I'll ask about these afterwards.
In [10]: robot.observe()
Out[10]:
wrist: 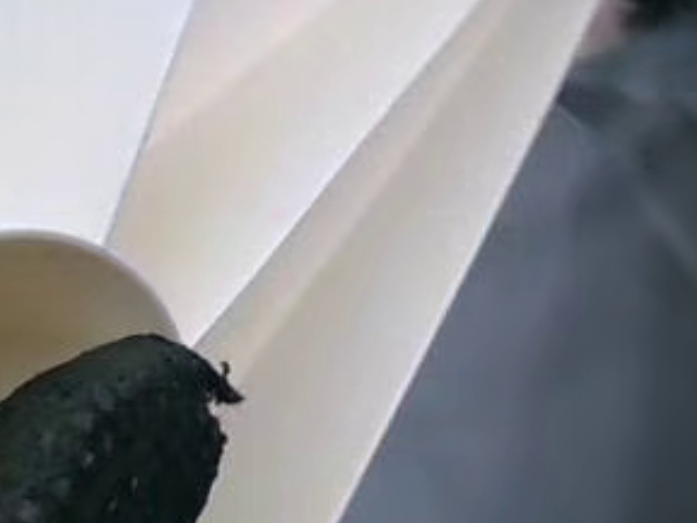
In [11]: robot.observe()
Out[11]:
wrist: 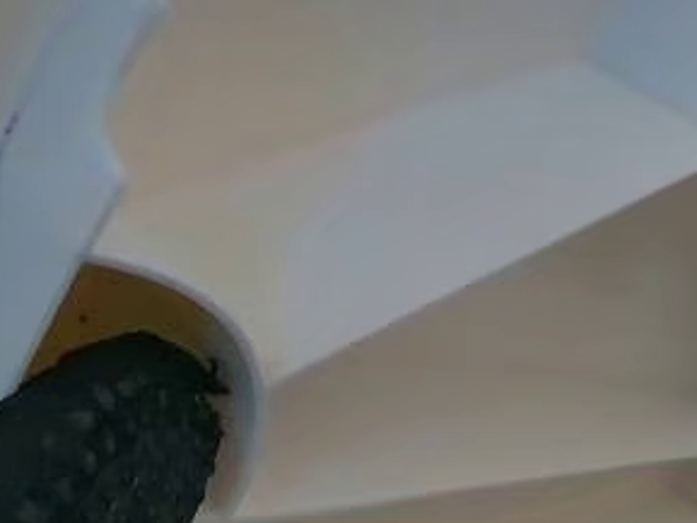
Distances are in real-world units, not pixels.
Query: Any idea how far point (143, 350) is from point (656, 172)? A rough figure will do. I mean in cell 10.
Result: approximately 40 cm
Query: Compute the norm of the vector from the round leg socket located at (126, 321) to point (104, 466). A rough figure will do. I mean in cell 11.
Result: approximately 2 cm
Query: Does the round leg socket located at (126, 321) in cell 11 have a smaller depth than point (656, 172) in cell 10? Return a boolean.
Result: true
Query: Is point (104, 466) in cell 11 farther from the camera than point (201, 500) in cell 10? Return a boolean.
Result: false
